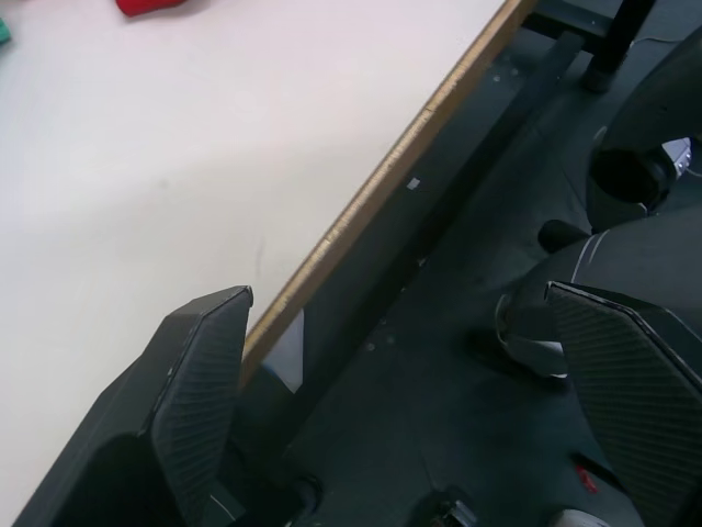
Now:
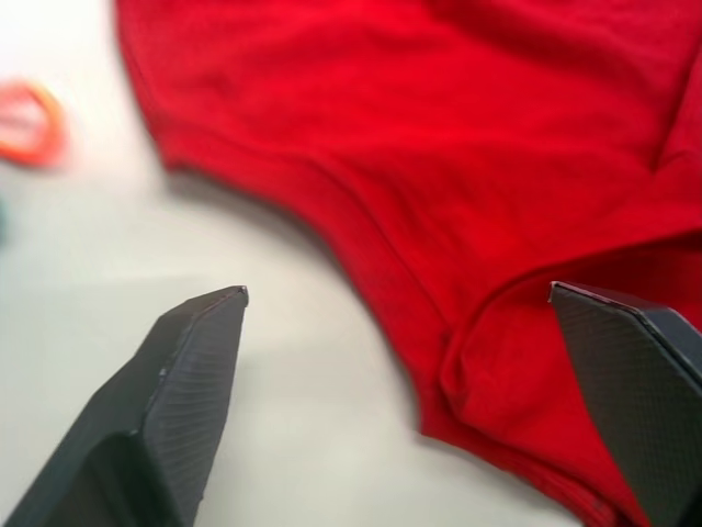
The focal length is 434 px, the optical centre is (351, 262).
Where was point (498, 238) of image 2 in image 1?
out of view
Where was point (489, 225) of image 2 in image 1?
out of view
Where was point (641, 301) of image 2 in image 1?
on the gripper
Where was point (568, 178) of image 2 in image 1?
out of view
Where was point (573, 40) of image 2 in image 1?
out of view
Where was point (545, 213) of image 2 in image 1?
out of view
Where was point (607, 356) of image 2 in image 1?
on the gripper
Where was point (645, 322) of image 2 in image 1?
on the gripper
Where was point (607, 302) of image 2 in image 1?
on the gripper
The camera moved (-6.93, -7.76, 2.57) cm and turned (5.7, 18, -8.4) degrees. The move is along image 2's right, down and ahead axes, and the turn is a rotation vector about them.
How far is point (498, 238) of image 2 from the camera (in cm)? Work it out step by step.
Same point in image 1: out of view, so can't triangulate
Estimated depth ≈ 13.3 cm
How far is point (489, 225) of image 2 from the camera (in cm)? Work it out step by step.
Same point in image 1: out of view, so can't triangulate
Estimated depth ≈ 13.5 cm
